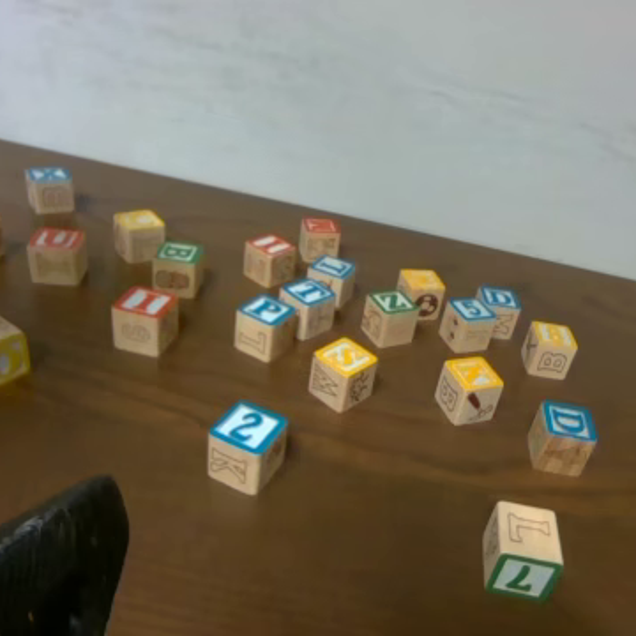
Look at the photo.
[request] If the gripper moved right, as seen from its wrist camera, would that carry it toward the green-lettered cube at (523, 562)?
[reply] Yes
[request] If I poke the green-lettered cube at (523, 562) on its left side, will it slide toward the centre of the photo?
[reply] No
